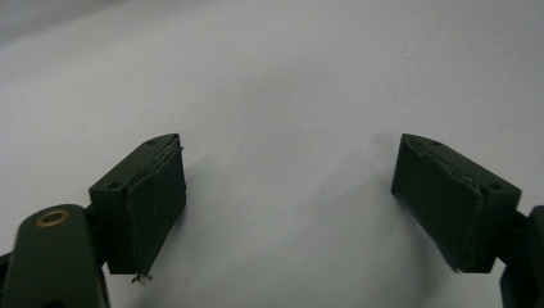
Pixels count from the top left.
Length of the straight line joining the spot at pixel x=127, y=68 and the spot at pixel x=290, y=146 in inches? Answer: Around 3.4 inches.
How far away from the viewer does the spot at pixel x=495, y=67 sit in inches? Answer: Around 5.3 inches.
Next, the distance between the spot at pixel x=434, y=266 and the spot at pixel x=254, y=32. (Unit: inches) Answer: Around 5.0 inches.
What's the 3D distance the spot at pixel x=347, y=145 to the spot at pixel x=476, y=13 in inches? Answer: Around 4.5 inches.
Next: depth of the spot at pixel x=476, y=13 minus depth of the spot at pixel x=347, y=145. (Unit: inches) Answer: Around 1.4 inches.
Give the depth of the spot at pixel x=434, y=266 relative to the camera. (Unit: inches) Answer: Around 3.7 inches.
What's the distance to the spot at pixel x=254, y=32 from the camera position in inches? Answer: Around 5.6 inches.
